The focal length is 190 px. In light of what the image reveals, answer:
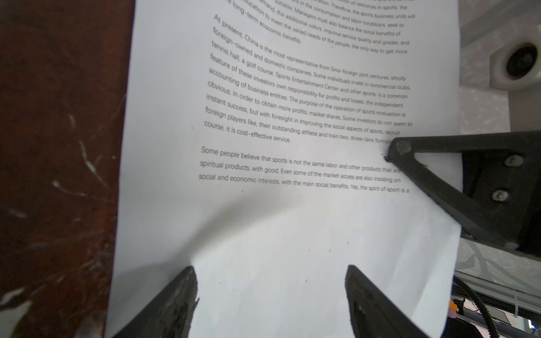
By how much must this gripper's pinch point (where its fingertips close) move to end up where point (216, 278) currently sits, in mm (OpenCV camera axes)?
(-28, 6, 11)

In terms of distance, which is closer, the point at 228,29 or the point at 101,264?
the point at 101,264

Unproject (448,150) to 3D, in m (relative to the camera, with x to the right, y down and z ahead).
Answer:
(0.120, -0.011, 0.127)

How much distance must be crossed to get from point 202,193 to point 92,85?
57 mm

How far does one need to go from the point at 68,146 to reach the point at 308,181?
113 millimetres

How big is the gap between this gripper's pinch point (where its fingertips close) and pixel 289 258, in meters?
0.032

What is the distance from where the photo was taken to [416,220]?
0.451ft

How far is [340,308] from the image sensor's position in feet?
0.421

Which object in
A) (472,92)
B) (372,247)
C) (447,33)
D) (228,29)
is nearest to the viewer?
(228,29)

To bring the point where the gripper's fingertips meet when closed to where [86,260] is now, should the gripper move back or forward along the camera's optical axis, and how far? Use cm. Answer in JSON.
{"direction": "back", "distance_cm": 2.6}

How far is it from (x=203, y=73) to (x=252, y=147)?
4.4cm

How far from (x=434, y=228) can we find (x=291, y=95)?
13.7cm

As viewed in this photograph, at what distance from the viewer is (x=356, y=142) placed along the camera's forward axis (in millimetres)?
135

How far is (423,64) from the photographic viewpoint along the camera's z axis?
6.04 inches

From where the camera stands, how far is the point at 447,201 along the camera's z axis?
12.1 cm

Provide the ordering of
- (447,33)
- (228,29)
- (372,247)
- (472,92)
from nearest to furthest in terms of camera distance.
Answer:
(228,29) < (372,247) < (447,33) < (472,92)

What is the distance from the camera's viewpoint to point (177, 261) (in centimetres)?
9.0

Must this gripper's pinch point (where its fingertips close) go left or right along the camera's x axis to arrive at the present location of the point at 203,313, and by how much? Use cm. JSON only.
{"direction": "left", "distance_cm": 3.4}

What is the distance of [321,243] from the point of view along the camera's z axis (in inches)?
5.00

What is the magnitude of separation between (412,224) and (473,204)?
0.035 m

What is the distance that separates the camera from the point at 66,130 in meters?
0.063

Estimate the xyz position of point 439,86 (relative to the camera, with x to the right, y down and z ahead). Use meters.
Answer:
(0.138, -0.062, 0.154)

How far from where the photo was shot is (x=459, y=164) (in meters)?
0.134

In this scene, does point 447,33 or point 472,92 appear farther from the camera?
point 472,92

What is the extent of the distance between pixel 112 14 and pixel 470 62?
1.403 feet

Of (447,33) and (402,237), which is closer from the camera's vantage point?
(402,237)

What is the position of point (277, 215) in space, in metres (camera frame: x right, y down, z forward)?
(0.005, 0.028, 0.120)
